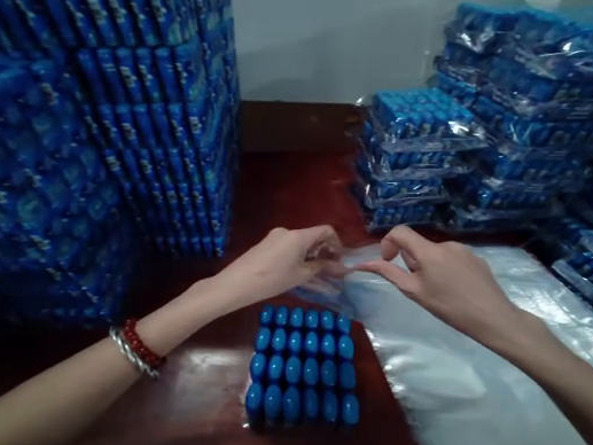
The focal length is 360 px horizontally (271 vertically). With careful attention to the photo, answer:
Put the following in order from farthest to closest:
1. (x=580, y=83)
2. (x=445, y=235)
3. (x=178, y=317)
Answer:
(x=445, y=235)
(x=580, y=83)
(x=178, y=317)

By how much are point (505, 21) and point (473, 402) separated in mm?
687

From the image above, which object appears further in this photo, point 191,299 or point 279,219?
point 279,219

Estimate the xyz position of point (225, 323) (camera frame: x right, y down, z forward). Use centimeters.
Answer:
(-11.9, 22.2, 61.2)

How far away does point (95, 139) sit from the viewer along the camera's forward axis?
0.419 meters

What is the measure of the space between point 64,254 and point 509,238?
745 millimetres

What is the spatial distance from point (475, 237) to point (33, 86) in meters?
0.752

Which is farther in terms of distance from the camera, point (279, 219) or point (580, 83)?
point (279, 219)

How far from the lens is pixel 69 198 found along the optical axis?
370 mm

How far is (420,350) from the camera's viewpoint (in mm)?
491

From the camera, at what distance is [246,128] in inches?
40.02

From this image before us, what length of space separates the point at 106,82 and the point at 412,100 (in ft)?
1.475

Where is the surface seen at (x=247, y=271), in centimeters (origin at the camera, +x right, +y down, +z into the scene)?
(-3.9, 5.1, 28.5)

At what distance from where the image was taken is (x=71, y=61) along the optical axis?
13.87 inches

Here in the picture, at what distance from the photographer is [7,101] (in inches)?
10.95

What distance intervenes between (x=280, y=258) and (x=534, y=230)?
610 mm

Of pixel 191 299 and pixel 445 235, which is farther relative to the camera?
pixel 445 235

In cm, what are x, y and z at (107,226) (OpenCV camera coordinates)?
(-24.6, 0.7, 46.2)

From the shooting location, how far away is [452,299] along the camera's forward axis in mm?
265

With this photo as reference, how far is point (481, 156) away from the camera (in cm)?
63.3

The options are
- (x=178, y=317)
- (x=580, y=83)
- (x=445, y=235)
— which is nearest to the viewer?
(x=178, y=317)

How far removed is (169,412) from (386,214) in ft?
1.672

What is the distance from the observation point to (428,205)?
68.3 centimetres
